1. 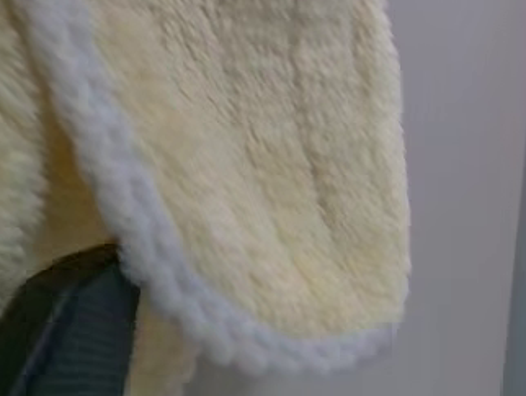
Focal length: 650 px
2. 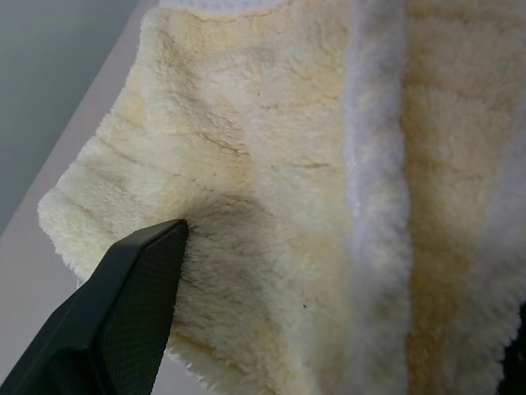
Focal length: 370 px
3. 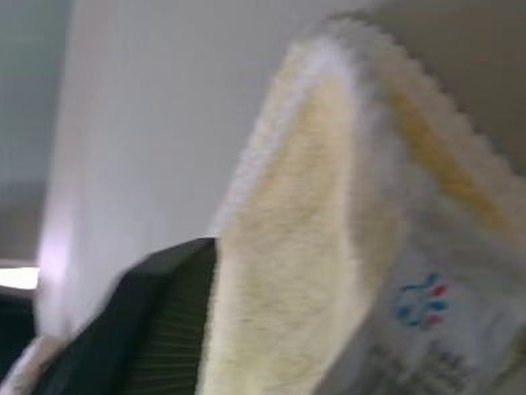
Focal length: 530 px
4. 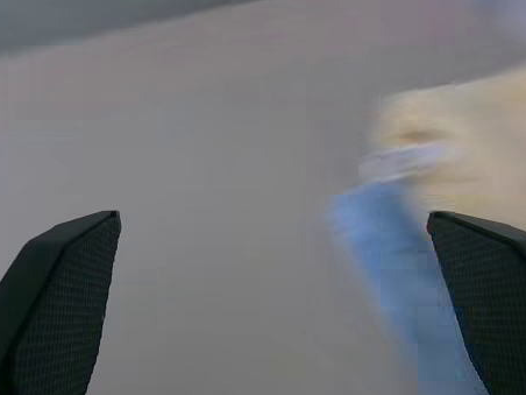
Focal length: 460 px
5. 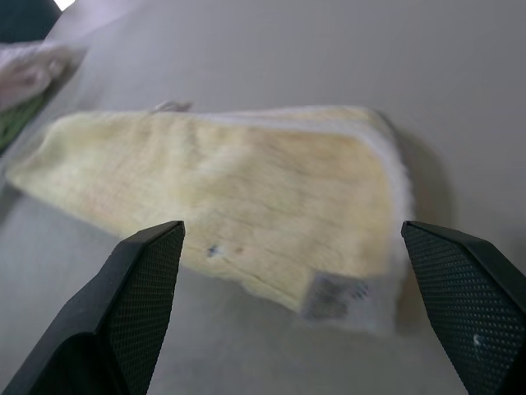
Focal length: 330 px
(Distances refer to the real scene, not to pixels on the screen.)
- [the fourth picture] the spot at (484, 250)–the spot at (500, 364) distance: 20 mm
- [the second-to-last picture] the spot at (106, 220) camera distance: 96 mm
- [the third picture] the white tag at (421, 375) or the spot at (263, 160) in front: the white tag at (421, 375)
